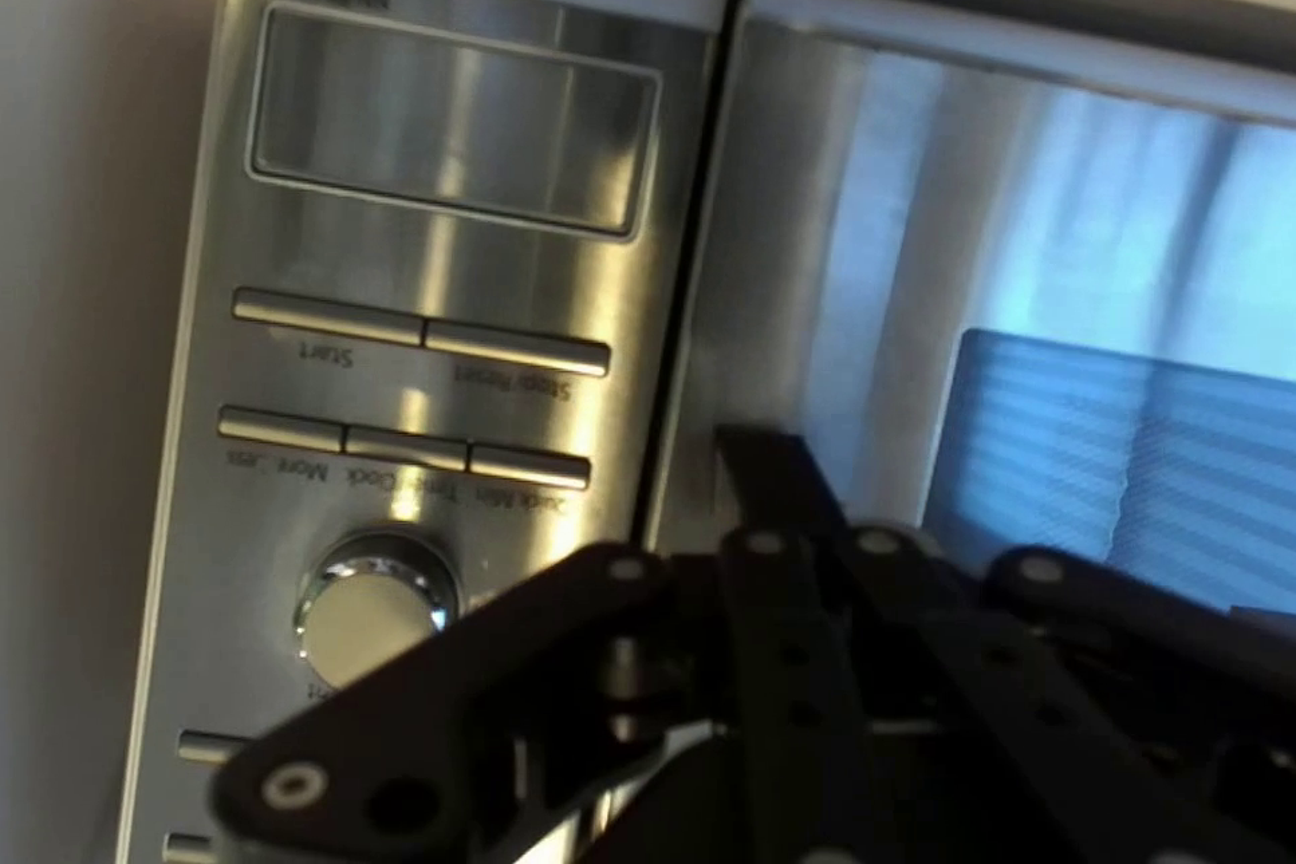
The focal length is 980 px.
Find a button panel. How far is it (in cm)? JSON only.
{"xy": [426, 269], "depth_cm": 17.0}
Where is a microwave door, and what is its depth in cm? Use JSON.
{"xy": [1029, 263], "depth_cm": 17.5}
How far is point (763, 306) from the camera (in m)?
0.172
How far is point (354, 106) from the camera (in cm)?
16.6
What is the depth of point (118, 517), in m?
0.247
